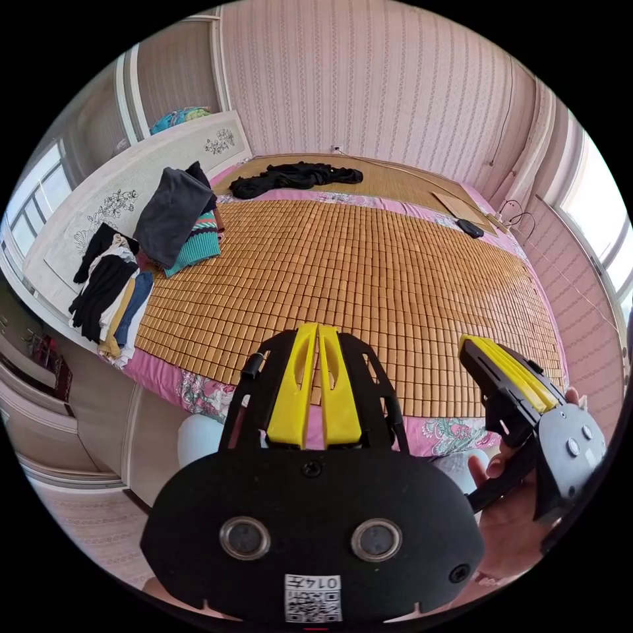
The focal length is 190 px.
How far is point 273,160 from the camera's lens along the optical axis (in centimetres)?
128.9

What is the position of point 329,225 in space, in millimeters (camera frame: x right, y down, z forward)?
(48, -422, 735)

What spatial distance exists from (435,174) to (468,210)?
2.335 ft

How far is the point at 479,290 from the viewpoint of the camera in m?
0.582

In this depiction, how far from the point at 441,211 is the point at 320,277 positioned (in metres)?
0.961

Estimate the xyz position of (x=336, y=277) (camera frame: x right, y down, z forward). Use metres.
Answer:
(0.060, -0.147, 0.592)

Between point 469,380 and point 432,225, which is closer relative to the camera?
point 469,380

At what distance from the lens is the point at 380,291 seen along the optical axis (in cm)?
57.0

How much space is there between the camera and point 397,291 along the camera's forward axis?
572 mm

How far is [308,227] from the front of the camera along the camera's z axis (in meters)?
0.726

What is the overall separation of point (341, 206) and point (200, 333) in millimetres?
850

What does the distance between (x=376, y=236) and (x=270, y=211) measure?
52.7 centimetres

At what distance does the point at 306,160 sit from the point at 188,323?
5.376 ft

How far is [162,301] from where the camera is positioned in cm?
56.3

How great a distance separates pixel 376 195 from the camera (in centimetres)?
90.9

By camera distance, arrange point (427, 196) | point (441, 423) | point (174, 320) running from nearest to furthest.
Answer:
point (441, 423), point (174, 320), point (427, 196)

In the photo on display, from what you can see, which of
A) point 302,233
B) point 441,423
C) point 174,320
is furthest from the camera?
point 302,233

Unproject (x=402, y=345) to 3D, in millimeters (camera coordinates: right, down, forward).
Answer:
(234, 63, 481)

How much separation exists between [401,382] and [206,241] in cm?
83.6

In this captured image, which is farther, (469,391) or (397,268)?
(397,268)

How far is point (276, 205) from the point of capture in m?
0.838

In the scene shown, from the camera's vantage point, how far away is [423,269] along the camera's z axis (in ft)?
2.040
